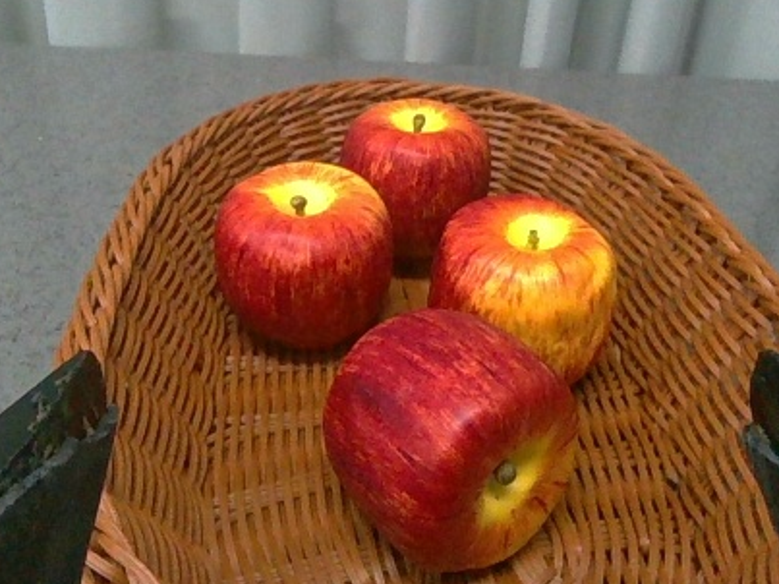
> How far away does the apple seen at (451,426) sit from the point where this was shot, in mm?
196 millimetres
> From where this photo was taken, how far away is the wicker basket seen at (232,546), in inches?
9.2 inches
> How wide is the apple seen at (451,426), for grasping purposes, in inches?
3.0 inches
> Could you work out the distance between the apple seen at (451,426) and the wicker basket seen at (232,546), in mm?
86 millimetres
